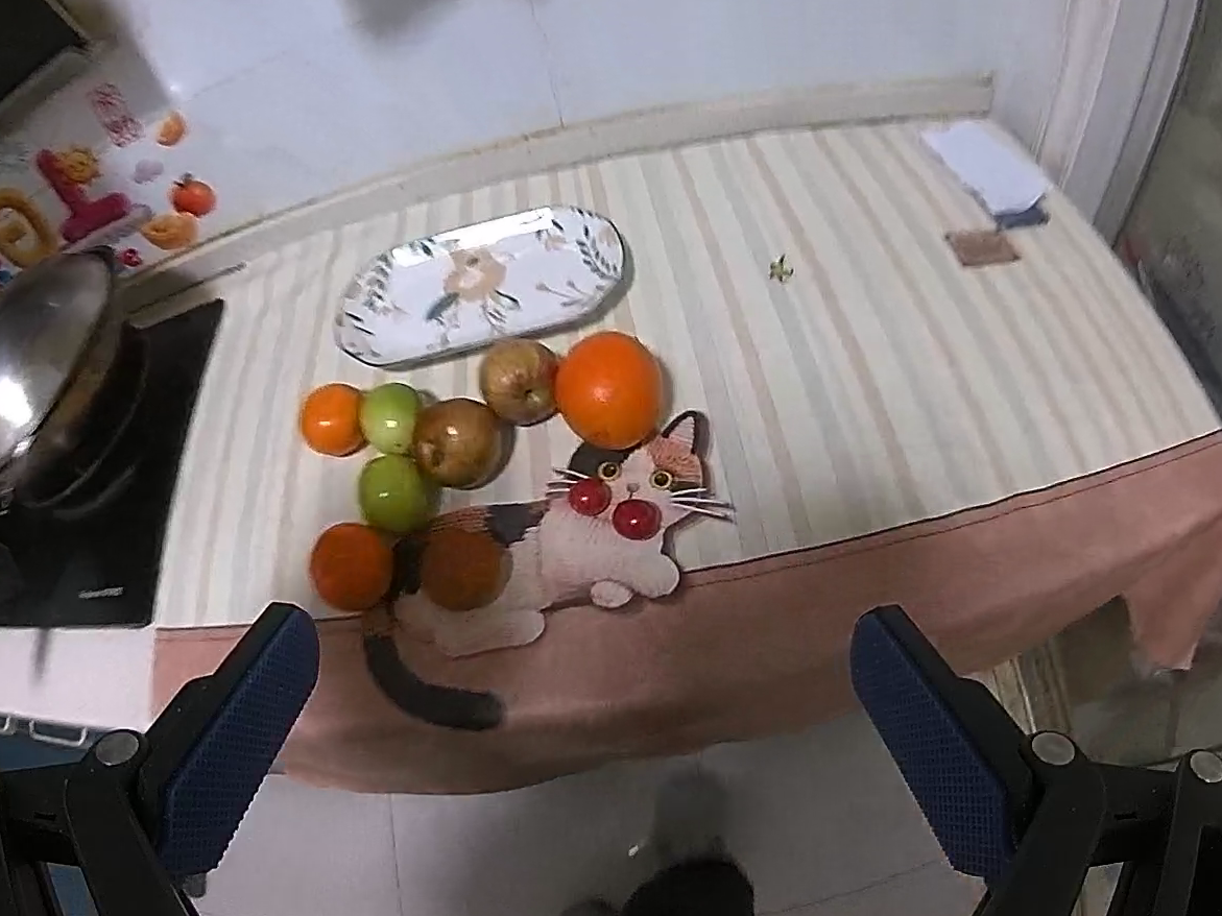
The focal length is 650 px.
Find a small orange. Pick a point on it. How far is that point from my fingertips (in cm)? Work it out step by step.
Where the fingertips would meet: pixel (588, 603), depth ≈ 12.9 cm
Small orange: pixel (607, 387), depth ≈ 44.2 cm
Ahead = object depth − fingertip depth = 44.2 − 12.9 = 31.3 cm
Right of the fingertips ≈ 1.6 cm
Down from the fingertips ≈ -6.3 cm
Total distance = √(ahead² + right² + down²) = √(31.3² + 1.6² + (-6.3)²) = 32.0 cm
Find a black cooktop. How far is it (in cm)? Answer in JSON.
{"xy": [86, 561], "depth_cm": 51.3}
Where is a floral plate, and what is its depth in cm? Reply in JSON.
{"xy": [537, 269], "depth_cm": 59.0}
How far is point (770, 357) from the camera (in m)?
0.50
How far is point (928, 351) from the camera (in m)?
0.48
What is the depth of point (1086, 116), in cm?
49.6
